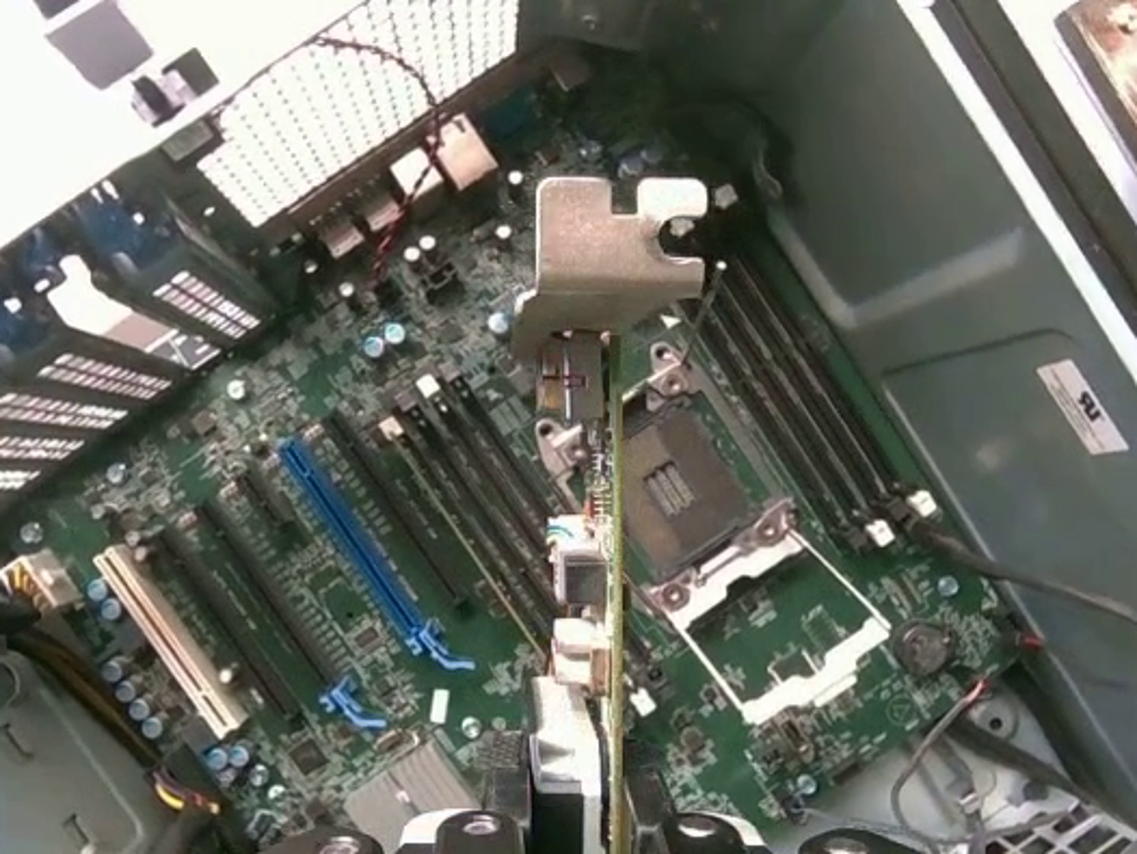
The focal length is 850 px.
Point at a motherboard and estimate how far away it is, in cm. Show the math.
Location: (320, 561)
Edges: (201, 763), (833, 335)
Size in the image = √((833 - 201)² + (763 - 335)²) = 763 px
Real size ≈ 30.7 cm
Distance from the camera = focal length × real size / size in the image = 850 × 30.7 / 763 = 34.2 cm
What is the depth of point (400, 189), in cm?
31.3
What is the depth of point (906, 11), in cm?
19.5
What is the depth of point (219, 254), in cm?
26.2
